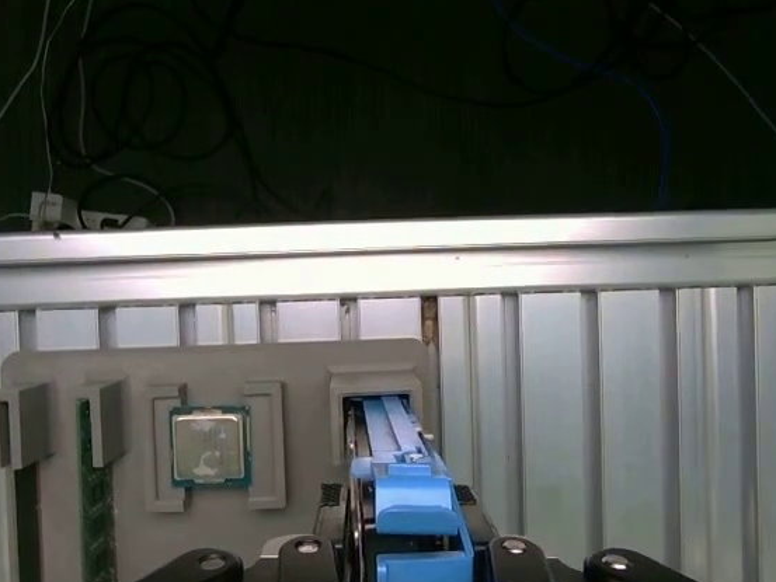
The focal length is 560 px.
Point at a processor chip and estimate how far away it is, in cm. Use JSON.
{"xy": [209, 445], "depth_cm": 25.2}
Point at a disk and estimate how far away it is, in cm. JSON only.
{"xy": [392, 435], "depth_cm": 17.8}
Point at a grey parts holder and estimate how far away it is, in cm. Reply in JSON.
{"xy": [61, 373], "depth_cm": 26.3}
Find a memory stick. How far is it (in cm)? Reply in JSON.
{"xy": [94, 499], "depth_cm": 24.7}
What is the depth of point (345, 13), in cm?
109.6
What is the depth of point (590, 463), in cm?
27.7
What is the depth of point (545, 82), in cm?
111.3
